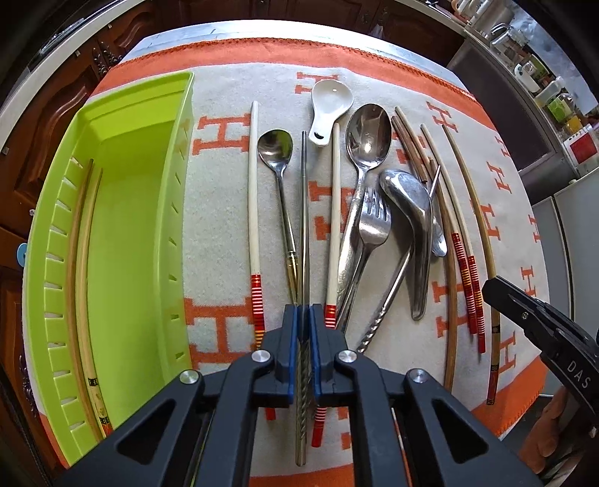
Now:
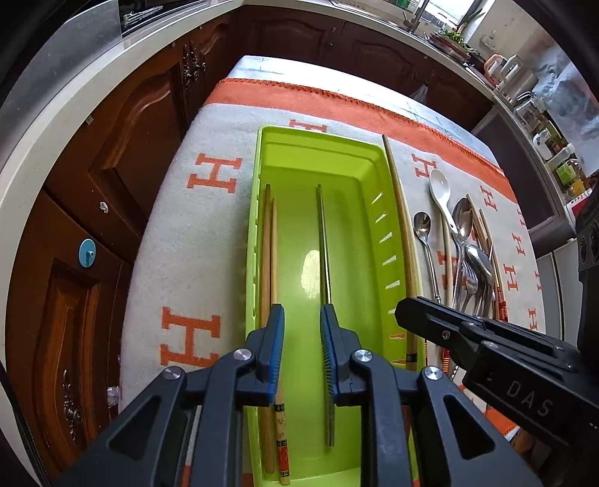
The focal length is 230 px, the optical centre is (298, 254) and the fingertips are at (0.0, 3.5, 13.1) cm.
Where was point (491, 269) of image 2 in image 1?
[434, 206]
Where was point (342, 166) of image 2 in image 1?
[166, 110]
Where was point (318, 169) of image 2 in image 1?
[146, 123]
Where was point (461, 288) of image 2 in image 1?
[358, 236]
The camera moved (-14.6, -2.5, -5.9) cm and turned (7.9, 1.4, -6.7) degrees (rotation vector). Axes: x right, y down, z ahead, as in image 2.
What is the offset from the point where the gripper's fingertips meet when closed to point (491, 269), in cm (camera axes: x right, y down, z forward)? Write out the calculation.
In image 1: (434, 206)
Lens distortion: too large to triangulate
Depth by eye ≈ 20.8 cm
Right of the camera ≈ 23.7 cm
Down from the camera ≈ 1.9 cm
Offset = (right, down, depth) − fingertips = (23.7, 1.9, 20.8) − (0.0, 3.5, 13.1) = (23.7, -1.6, 7.7) cm
Between the fingers? no
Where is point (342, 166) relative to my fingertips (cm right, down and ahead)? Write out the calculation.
In image 1: (166, 110)
Lens distortion: too large to triangulate
Depth by eye ≈ 21.3 cm
Right of the camera ≈ 4.4 cm
Down from the camera ≈ -8.7 cm
Offset = (right, down, depth) − fingertips = (4.4, -8.7, 21.3) − (0.0, 3.5, 13.1) = (4.4, -12.2, 8.2) cm
Between the fingers? no
